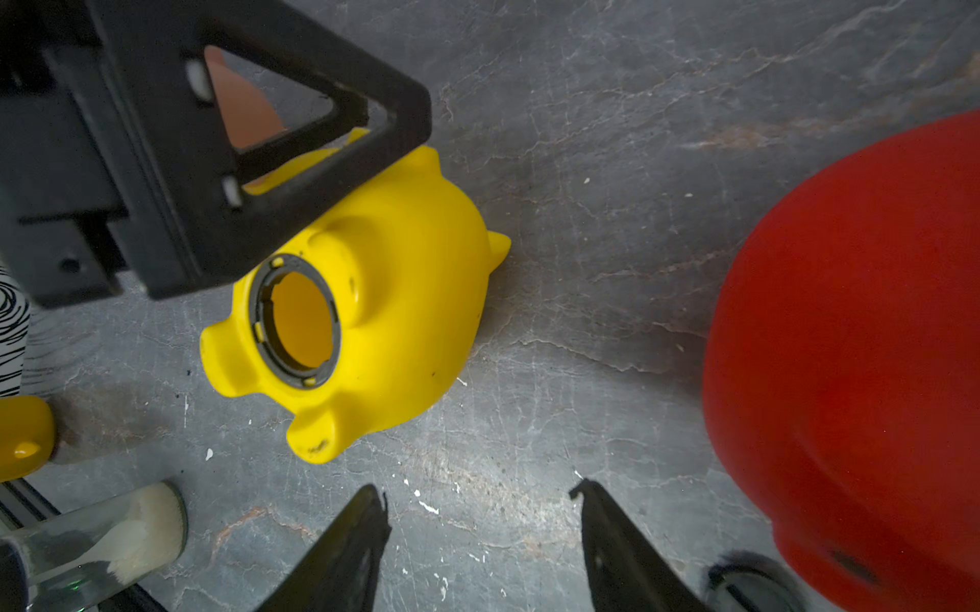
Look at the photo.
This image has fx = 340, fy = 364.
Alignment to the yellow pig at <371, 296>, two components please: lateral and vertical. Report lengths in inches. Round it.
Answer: Left by 1 in, up by 2 in.
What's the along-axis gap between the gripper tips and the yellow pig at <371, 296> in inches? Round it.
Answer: 1 in.
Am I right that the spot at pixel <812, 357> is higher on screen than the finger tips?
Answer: Yes.
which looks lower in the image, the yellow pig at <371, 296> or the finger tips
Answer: The finger tips.
